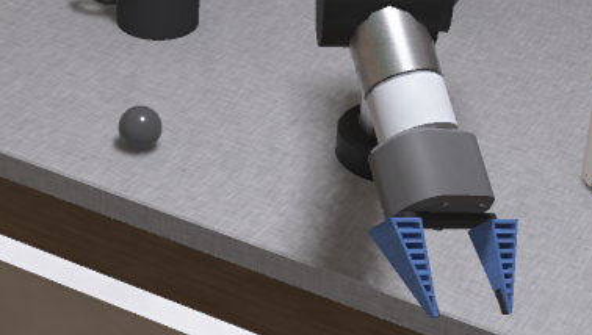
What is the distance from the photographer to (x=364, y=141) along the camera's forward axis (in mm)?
1423

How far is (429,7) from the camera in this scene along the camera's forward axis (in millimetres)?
1066

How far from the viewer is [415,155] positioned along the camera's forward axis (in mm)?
1021

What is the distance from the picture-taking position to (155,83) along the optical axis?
1560mm

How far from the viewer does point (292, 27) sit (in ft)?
5.488

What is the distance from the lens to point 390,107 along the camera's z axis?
1048 millimetres

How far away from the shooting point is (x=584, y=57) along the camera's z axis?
1.650 metres
